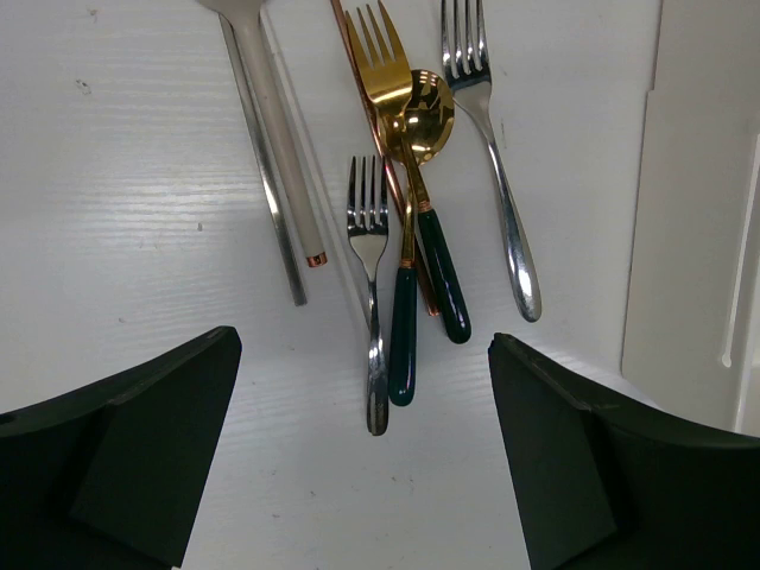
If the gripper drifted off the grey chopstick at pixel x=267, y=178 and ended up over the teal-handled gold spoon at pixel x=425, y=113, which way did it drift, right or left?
right
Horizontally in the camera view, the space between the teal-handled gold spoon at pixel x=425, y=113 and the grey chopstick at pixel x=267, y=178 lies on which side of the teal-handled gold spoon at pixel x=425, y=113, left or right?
left
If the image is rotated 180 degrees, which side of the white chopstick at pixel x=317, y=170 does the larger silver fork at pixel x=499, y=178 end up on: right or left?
left
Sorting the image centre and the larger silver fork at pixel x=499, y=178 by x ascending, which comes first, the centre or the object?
the centre
